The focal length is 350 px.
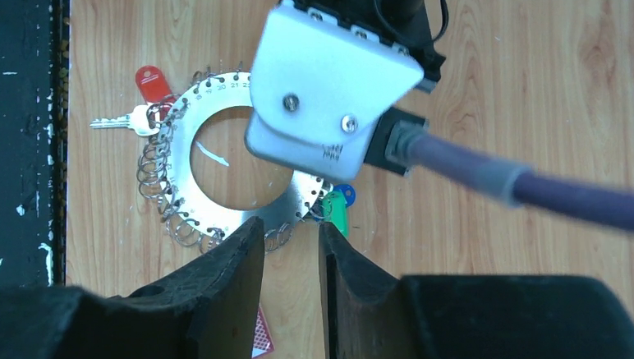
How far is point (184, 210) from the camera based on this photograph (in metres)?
0.287

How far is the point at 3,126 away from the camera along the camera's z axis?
25.6cm

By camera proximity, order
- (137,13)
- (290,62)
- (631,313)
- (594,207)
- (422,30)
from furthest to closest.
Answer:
(631,313), (137,13), (422,30), (290,62), (594,207)

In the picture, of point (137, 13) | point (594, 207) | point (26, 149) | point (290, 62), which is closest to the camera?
point (594, 207)

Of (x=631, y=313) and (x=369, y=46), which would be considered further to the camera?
(x=631, y=313)

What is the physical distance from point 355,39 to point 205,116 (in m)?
0.210

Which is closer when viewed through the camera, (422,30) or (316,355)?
(422,30)

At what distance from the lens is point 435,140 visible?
10.4 cm

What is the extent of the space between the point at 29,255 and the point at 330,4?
0.281 m

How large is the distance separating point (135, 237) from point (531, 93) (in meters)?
0.427

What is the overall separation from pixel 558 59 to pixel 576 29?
0.154 ft

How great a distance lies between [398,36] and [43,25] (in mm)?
281

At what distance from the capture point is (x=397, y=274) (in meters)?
0.339

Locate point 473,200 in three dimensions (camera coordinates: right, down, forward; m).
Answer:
(0.161, 0.021, 0.367)

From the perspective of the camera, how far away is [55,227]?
26.4cm

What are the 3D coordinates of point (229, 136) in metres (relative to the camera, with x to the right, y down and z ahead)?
(-0.076, -0.037, 0.303)

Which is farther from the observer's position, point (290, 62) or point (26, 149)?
point (26, 149)

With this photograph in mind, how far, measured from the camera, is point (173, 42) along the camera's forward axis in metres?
0.295

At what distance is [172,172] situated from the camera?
28.5 cm

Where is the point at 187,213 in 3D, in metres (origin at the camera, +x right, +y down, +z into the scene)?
(-0.107, 0.028, 0.287)

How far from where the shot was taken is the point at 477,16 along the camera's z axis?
0.383 metres

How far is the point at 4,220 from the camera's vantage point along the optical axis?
0.253 m
